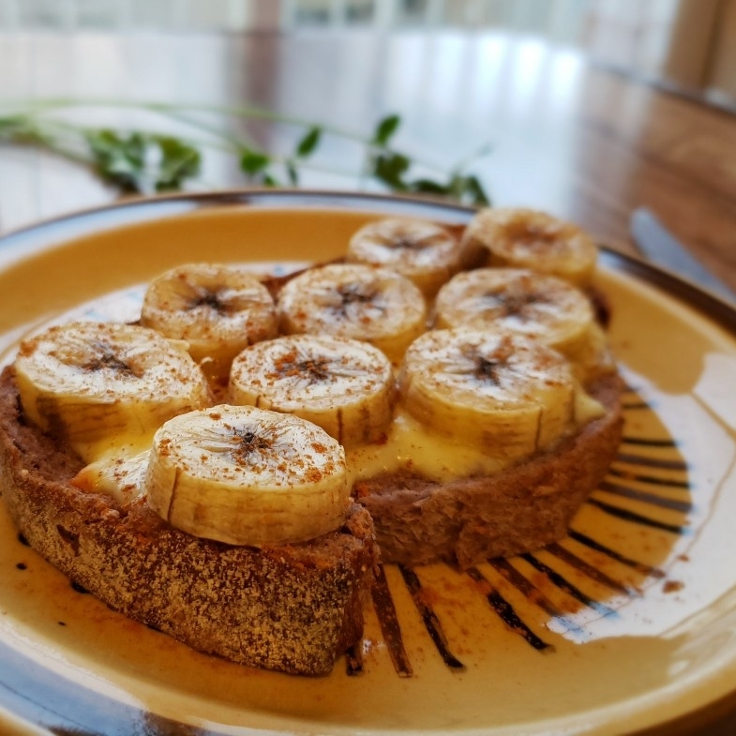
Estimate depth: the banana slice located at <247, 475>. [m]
0.186 m.
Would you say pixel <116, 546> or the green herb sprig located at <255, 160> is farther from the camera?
The green herb sprig located at <255, 160>.
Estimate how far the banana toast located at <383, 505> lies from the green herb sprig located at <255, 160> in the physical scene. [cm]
16.4 cm.
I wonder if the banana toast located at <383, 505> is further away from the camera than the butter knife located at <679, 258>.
No.
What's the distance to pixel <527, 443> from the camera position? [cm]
22.2 cm.
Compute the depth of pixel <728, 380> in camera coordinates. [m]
0.252 m.
